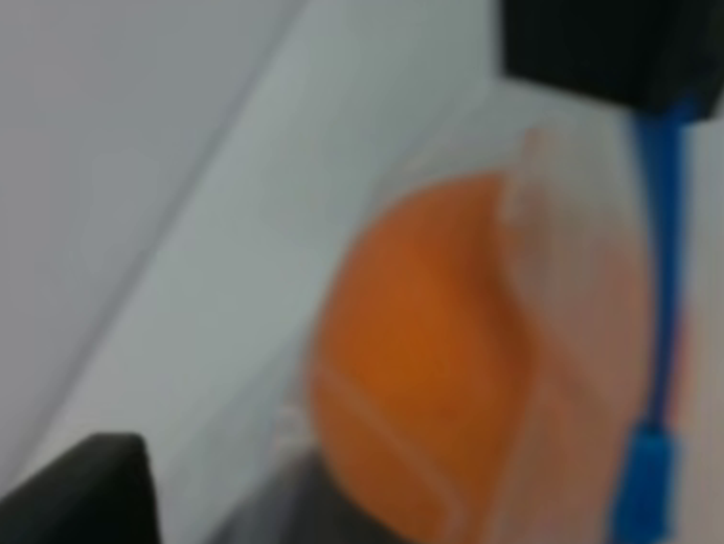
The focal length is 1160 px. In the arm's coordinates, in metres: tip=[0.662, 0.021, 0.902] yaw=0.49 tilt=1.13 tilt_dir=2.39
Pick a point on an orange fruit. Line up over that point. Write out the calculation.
Orange fruit: at (431, 374)
Spot straight below the gripper: below the image
Offset right in the image ≈ -0.074 m
Offset up in the image ≈ 0.068 m
Image right, in the arm's axes = (cos(yaw), sin(yaw)) = (cos(0.49), sin(0.49)) = (0.882, 0.471)
Image up, in the arm's axes = (-sin(yaw), cos(yaw)) = (-0.471, 0.882)
Move = offset right × image right + offset up × image up = -0.074 × (0.882, 0.471) + 0.068 × (-0.471, 0.882) = (-0.097, 0.025) m
New position = tip + move = (0.662, 0.021) + (-0.097, 0.025) = (0.565, 0.046) m
Length of the move = √((-0.097)² + 0.025²) = 0.100 m
Lined up before moving (within 0.02 m)? 0.100 ≥ 0.02, so no
